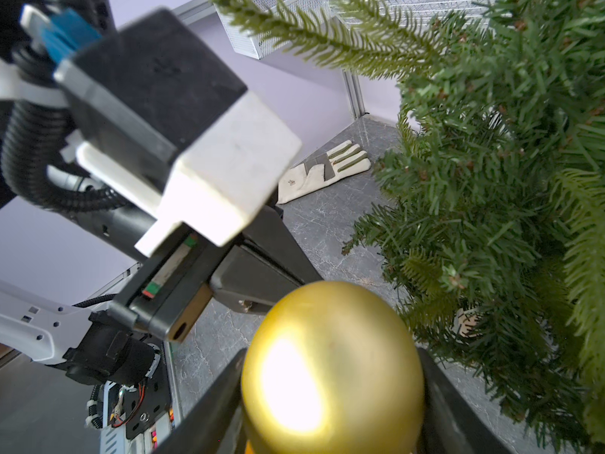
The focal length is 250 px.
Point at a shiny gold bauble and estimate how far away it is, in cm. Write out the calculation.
Pixel: (344, 353)
Edge pixels: (243, 367), (421, 367)
Span in pixels = 421 - 243 = 178 px
Physical span ≈ 5.0 cm
Depth = focal length · physical span / span in pixels = 250 · 5.0 / 178 = 7.0 cm
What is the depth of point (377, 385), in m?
0.064
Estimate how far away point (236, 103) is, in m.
0.063
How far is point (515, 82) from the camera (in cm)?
10.1
